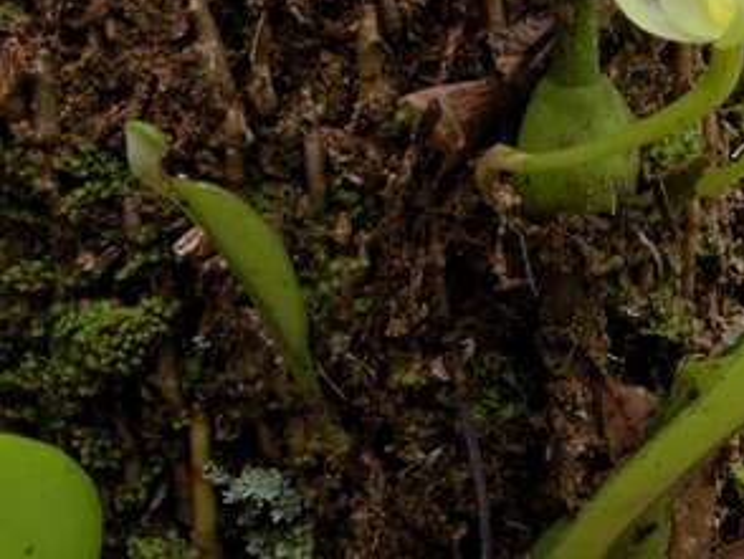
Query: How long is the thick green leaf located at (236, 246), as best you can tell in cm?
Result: 4.6
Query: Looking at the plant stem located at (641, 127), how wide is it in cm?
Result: 0.3
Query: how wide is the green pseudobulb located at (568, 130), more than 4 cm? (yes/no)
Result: No.
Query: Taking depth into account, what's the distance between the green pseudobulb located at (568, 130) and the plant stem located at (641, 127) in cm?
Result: 1.5
